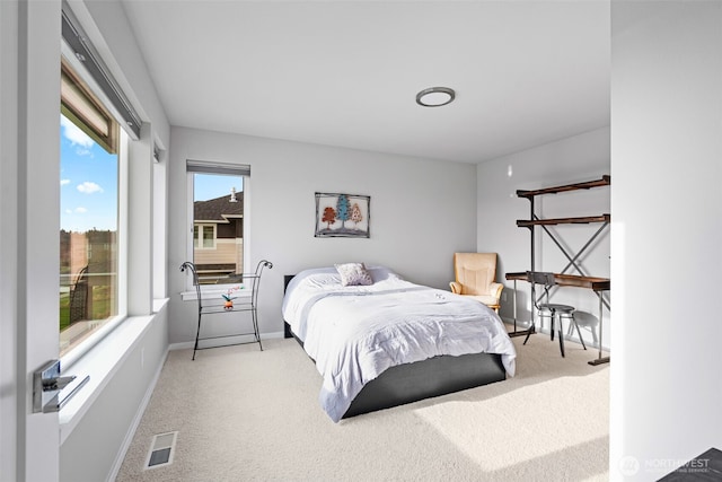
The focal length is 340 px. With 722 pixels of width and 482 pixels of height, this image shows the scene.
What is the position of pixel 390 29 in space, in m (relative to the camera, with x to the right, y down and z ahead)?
(0.19, -1.33, 2.11)

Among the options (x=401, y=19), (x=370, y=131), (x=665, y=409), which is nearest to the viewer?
(x=665, y=409)

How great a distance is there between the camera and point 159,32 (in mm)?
2137

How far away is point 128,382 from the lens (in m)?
2.02

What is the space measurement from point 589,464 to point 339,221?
3.50m

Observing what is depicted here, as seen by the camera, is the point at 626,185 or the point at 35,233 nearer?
the point at 35,233

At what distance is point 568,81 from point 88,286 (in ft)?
11.9

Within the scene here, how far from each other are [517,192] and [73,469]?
4.80 meters

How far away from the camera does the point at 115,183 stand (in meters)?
2.23

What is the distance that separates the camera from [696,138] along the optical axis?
41.0 inches

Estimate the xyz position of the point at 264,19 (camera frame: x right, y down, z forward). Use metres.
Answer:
(-0.58, -1.33, 2.02)

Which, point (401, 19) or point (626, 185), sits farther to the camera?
point (401, 19)

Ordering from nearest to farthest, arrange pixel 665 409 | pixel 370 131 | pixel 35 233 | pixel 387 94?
pixel 35 233 < pixel 665 409 < pixel 387 94 < pixel 370 131

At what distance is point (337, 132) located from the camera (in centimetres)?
403

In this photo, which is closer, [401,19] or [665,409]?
[665,409]

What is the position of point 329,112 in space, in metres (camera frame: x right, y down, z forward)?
(-0.32, -1.31, 3.42)

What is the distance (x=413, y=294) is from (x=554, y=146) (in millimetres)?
2792

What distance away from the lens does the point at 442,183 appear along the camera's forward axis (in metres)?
5.37

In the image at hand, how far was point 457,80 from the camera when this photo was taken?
274 cm

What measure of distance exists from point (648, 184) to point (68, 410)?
2.23m

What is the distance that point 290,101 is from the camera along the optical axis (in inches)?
124

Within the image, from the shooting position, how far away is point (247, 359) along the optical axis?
3.47m

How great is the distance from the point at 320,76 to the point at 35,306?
2.51 m
